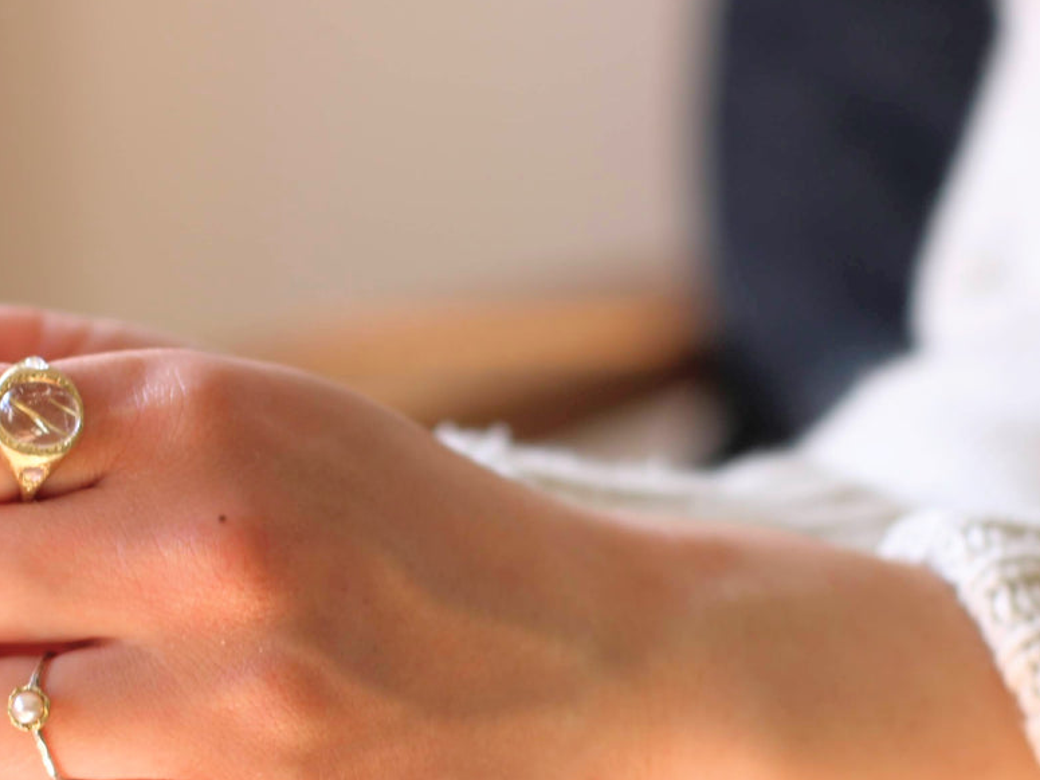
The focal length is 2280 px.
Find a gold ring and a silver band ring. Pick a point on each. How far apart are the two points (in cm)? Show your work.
Gold ring: pixel (35, 420), depth ≈ 34.5 cm
Silver band ring: pixel (35, 716), depth ≈ 34.9 cm
Gap in the image plane ≈ 4.5 cm
Depth gap = 34.9 - 34.5 = 0.4 cm
Distance = √(gap in the image plane² + depth gap²) = √(4.5² + 0.4²) = 4.5 cm
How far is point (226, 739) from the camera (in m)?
0.35
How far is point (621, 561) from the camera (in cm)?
38.6
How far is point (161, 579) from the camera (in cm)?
34.7
